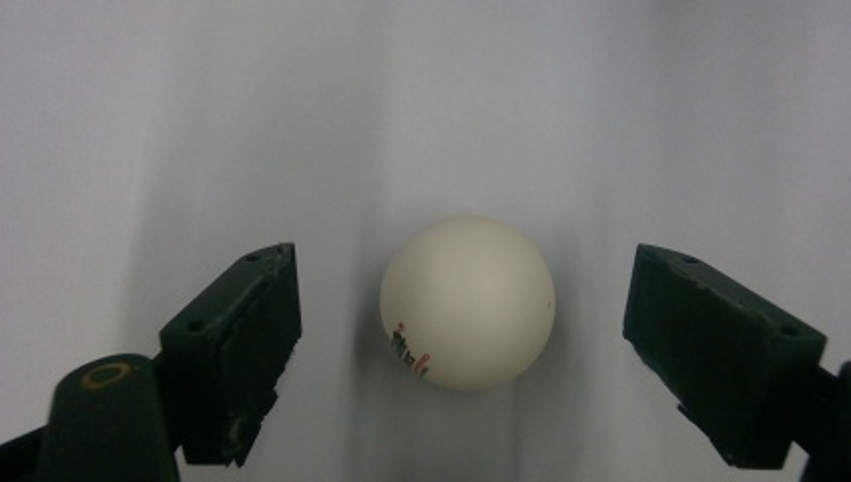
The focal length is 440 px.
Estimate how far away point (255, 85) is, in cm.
14.8
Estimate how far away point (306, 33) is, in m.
0.150
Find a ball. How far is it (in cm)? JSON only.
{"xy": [466, 302], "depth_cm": 9.1}
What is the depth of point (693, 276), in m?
0.076
